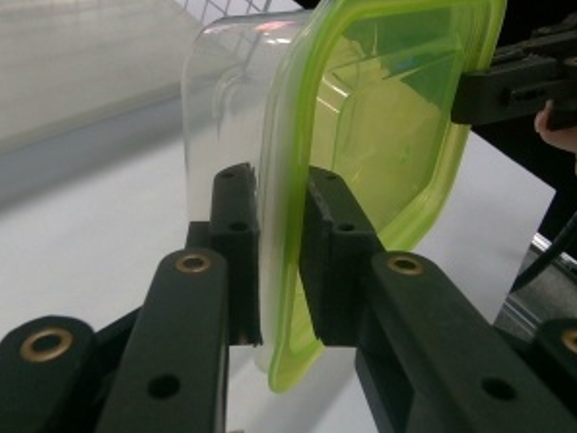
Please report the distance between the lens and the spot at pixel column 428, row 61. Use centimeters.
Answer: 18.5 centimeters
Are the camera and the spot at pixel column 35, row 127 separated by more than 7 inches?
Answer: yes
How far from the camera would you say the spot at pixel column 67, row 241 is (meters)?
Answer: 0.238 meters
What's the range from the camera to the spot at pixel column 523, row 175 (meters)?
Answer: 0.497 meters
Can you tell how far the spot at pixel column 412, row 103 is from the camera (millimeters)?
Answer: 194 millimeters
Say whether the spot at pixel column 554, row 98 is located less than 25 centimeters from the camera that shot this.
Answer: yes
